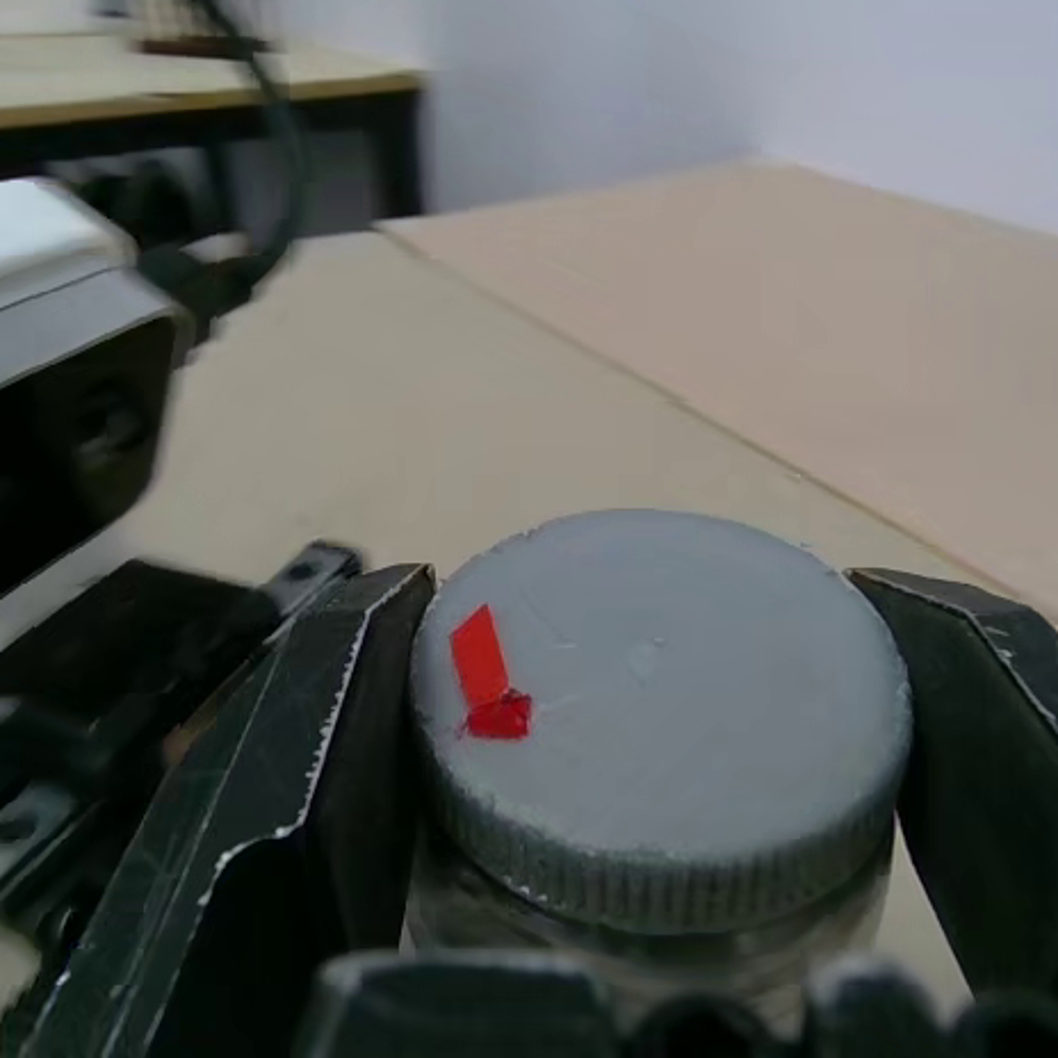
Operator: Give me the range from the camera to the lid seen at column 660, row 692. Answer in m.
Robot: 0.080 m
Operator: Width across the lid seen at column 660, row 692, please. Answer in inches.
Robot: 1.7 in
